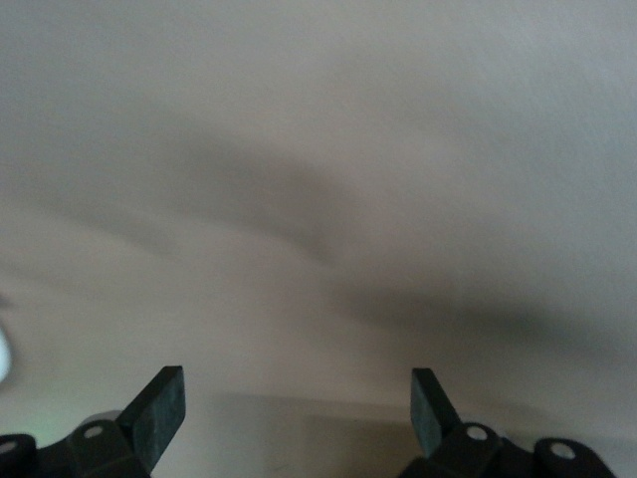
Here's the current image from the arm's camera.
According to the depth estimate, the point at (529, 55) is 16.6 cm from the camera.
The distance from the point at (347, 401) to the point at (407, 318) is 9.4 cm.
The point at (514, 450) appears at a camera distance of 10.5 cm.
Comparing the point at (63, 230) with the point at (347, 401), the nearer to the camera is the point at (63, 230).
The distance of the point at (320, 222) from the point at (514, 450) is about 14.1 cm.
